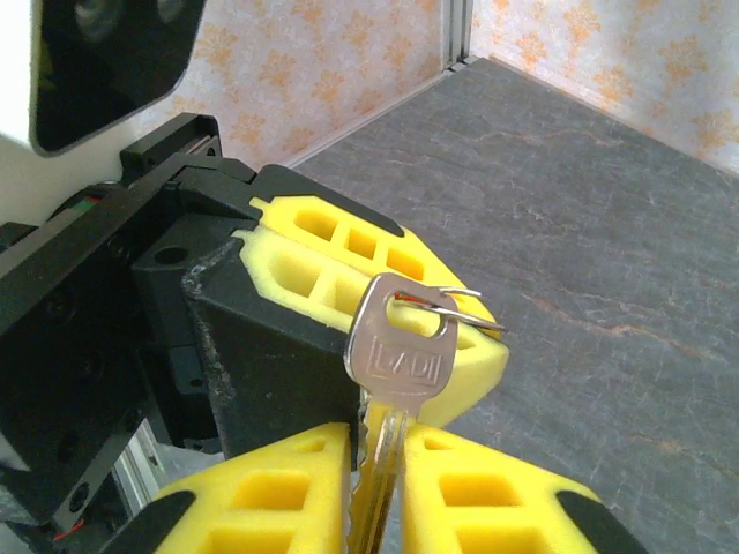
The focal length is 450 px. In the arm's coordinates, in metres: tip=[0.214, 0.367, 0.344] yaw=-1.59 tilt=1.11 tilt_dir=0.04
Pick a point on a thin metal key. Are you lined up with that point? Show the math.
Thin metal key: pixel (404, 368)
Spot straight below the gripper: (375, 442)
Gap right in the picture ≈ 0.008 m
Gap up in the picture ≈ 0.005 m
Picture right, in the arm's axes = (cos(yaw), sin(yaw)) = (cos(-1.59), sin(-1.59)) = (-0.019, -1.000)
Picture up, in the arm's axes = (-sin(yaw), cos(yaw)) = (1.000, -0.019)
Move = gap right * picture right + gap up * picture up = 0.008 * (-0.019, -1.000) + 0.005 * (1.000, -0.019) = (0.005, -0.008) m
Target = tip + move = (0.214, 0.367) + (0.005, -0.008) = (0.219, 0.359) m
Length of the move = sqrt(0.005^2 + (-0.008)^2) = 0.009 m
Lined up (within 0.02 m)? 0.009 < 0.02, so yes
